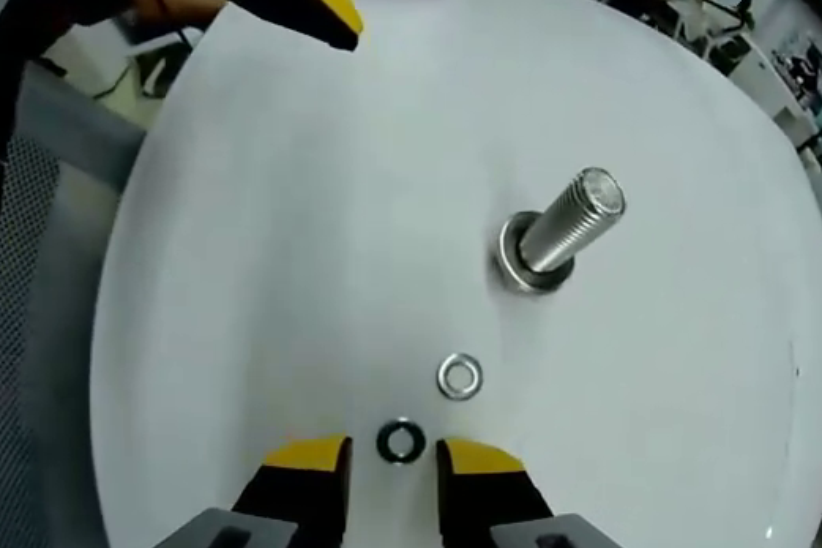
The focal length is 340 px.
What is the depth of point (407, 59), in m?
0.179
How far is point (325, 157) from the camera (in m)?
0.159
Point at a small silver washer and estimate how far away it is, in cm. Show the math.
Pixel: (459, 365)
Edges: (459, 354), (459, 400)
Size in pixels = 400 - 354 = 46 px
Actual size ≈ 1.9 cm
Depth = focal length * actual size / size in pixels = 340 * 1.9 / 46 = 14.0 cm
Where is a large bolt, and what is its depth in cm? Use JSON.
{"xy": [537, 243], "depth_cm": 11.3}
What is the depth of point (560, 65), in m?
0.183
